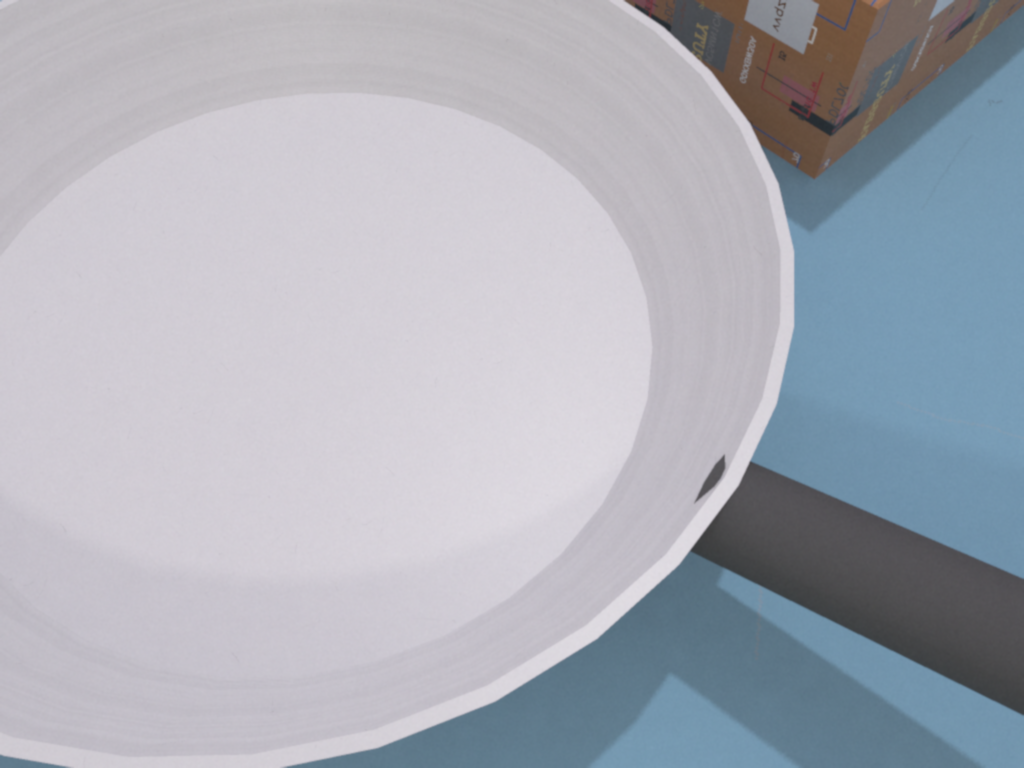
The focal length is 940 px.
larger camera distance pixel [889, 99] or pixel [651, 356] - pixel [889, 99]
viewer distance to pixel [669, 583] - 219 millimetres
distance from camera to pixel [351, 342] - 251 millimetres
